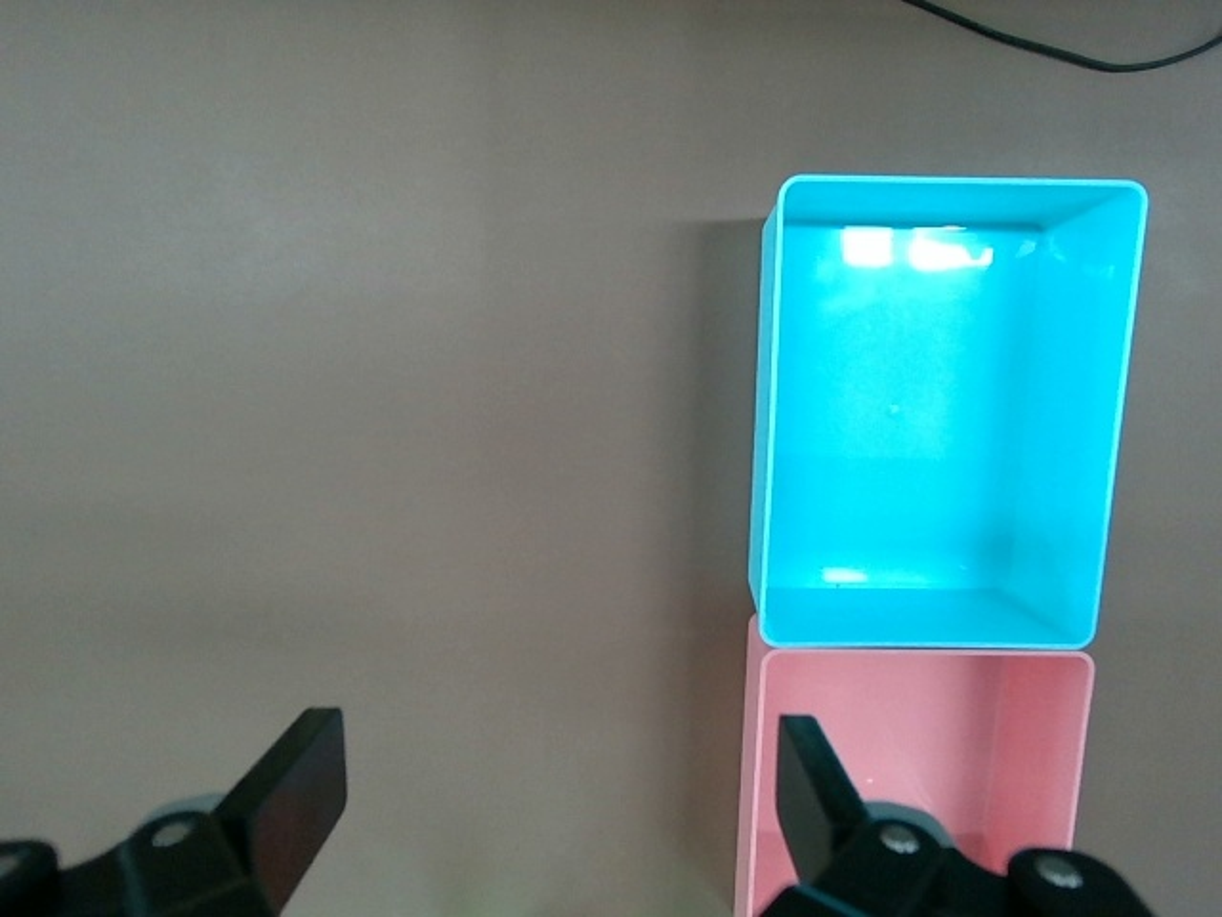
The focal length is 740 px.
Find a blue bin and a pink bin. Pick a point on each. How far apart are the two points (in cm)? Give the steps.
Blue bin: at (948, 316), depth ≈ 58.7 cm
Pink bin: at (969, 736), depth ≈ 63.9 cm
Gap in the image plane ≈ 35.8 cm
Depth gap = 63.9 - 58.7 = 5.2 cm
Straight-line distance = sqrt(gap in the image plane^2 + depth gap^2) = sqrt(35.8^2 + 5.2^2) = 36.2 cm
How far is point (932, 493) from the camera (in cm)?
60.9
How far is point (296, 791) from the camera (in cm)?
12.8
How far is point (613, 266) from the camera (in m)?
0.582
